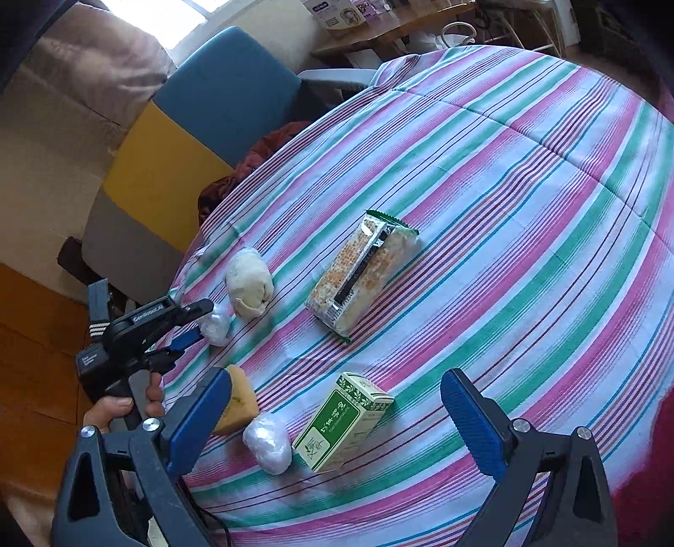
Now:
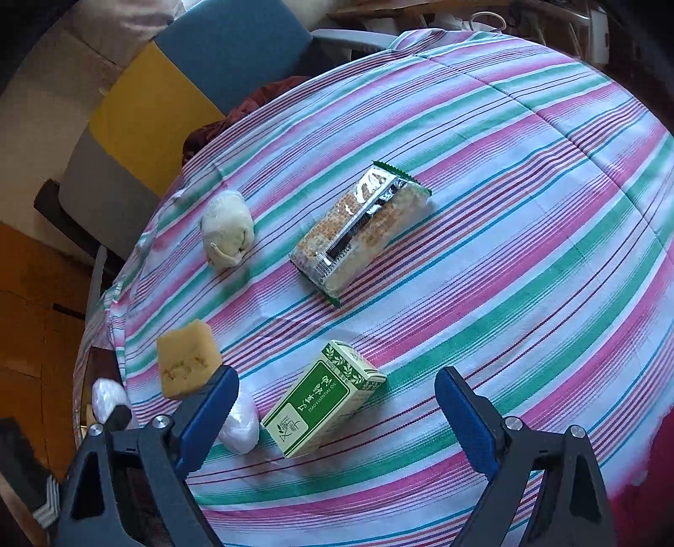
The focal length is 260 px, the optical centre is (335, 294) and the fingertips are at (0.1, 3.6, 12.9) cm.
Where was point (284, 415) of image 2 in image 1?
[310, 437]
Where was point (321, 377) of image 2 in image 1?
[337, 403]
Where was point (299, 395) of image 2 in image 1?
[321, 419]
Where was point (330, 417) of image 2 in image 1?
[346, 435]
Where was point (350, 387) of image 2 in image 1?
[360, 409]
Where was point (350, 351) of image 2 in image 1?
[360, 379]
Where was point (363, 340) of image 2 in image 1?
[373, 369]
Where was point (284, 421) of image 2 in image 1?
[310, 442]
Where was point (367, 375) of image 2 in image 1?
[373, 398]
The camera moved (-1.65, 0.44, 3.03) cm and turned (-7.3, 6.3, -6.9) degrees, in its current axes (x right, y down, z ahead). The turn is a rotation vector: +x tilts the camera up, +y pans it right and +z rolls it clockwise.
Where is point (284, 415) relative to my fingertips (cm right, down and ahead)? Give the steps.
Match in image 1: (310, 437)
Lens distortion: too large to triangulate
Depth by eye ≈ 13.5 cm
Right of the camera ≈ -2.9 cm
Down from the camera ≈ 7.0 cm
Offset = (right, down, depth) - fingertips = (-2.9, 7.0, 13.5) - (0.1, 3.6, 12.9) = (-3.0, 3.4, 0.6) cm
Between the fingers? no
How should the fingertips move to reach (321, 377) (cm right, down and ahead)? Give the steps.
Match in image 1: (337, 403)
Lens distortion: small
With the camera's turn undone = (337, 403) rotated by (7.3, -6.3, 6.9) degrees = (298, 364)
Disparity in x = 298 - 321 = -23 px
Pixels from centre = 298 - 335 = -37 px
Depth = (focal length · move right - pixels from centre · move ahead) / disparity = (260 · (-1.65) - (-37) · 3.03) / (-23) = (-429 - (-112.11)) / (-23) = -316.89 / (-23) = 13.8 cm
Right of the camera ≈ -0.8 cm
Down from the camera ≈ 4.6 cm
Offset = (right, down, depth) - fingertips = (-0.8, 4.6, 13.8) - (0.1, 3.6, 12.9) = (-0.9, 1.0, 0.9) cm
Between the fingers? maybe
